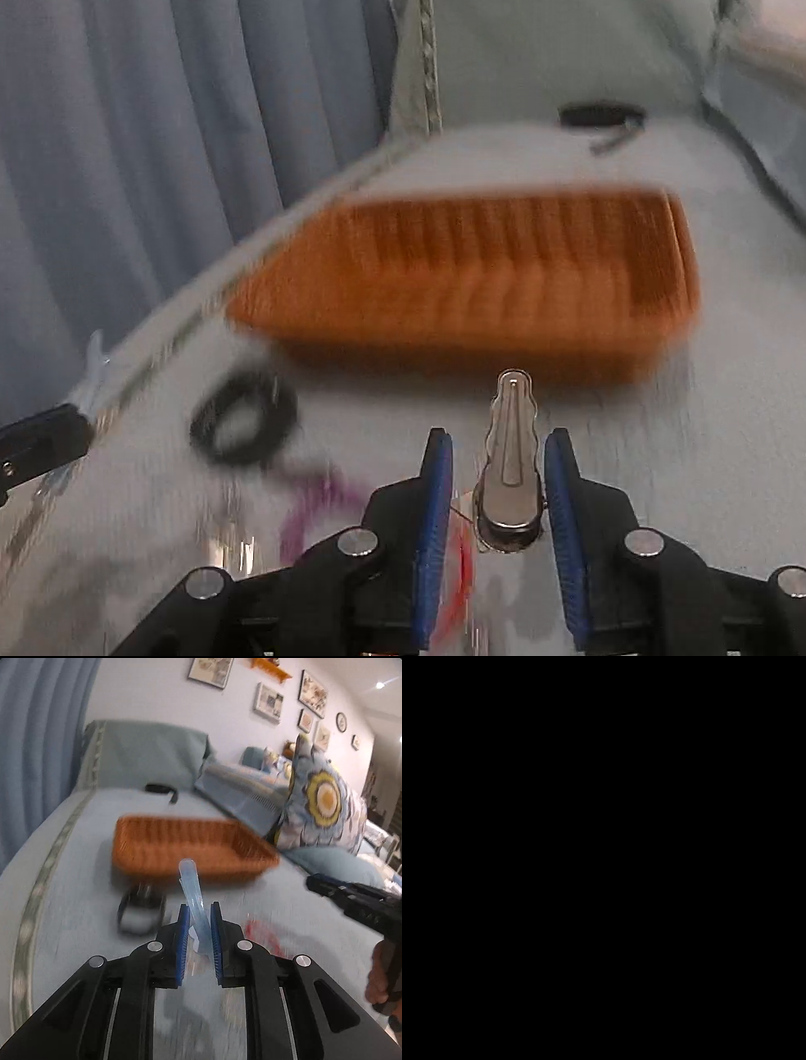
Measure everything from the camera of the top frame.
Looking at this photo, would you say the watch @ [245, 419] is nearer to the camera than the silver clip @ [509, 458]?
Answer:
No.
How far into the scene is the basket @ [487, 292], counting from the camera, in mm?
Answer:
Around 363 mm.
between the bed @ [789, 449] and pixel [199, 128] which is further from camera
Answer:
Pixel [199, 128].
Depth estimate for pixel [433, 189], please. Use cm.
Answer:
Around 68.0 cm.
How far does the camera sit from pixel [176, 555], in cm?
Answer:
Around 24.1 cm.
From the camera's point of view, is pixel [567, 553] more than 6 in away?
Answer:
No.
